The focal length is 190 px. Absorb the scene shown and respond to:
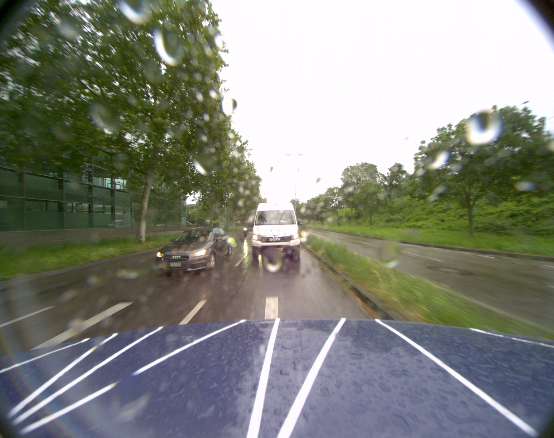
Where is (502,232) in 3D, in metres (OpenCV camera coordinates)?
(16.57, 0.83, 14.35)

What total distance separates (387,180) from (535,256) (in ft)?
90.4

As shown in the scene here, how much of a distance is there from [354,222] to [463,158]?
3086 centimetres

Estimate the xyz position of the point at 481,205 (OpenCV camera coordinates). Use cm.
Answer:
(2084, -162, 1996)

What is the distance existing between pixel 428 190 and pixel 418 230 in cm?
933

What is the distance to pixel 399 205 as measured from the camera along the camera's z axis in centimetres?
3492

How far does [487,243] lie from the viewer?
1084 centimetres

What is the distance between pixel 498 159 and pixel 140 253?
22287 mm

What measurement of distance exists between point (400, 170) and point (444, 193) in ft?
70.0

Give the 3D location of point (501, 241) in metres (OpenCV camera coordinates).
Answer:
(13.91, 1.25, 12.12)

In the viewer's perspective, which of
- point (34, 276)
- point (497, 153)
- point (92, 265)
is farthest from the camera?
point (497, 153)

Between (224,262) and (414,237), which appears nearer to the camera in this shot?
(224,262)

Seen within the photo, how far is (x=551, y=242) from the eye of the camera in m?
10.8

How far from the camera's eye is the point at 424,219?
2430 cm

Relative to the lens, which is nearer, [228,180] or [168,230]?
[228,180]

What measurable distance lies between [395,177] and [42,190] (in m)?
47.0

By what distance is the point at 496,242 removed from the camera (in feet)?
39.7

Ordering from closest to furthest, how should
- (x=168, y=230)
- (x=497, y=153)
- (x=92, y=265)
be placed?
(x=92, y=265)
(x=497, y=153)
(x=168, y=230)

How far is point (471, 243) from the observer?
39.9 ft

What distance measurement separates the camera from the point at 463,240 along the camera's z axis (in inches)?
533

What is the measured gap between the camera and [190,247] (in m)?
6.02

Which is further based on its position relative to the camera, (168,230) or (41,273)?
(168,230)

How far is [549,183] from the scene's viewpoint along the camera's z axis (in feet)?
33.7
